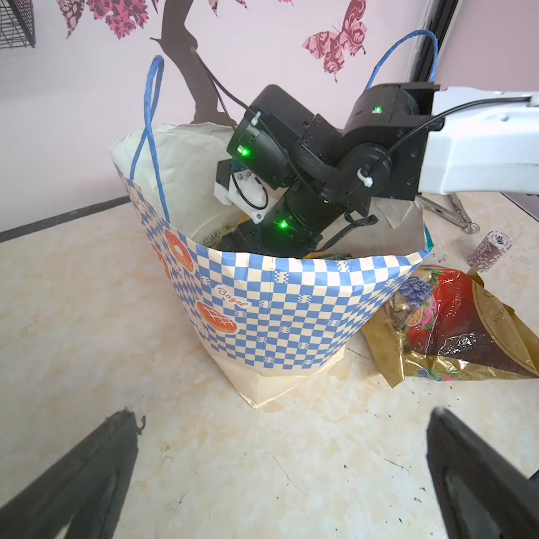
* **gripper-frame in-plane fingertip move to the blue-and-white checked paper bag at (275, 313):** Left 0.2 centimeters and down 7.8 centimeters.
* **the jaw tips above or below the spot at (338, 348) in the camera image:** Below.
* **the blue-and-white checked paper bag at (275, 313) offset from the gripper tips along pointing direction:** 16.2 centimeters.
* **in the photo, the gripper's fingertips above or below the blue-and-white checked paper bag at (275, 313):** Below.
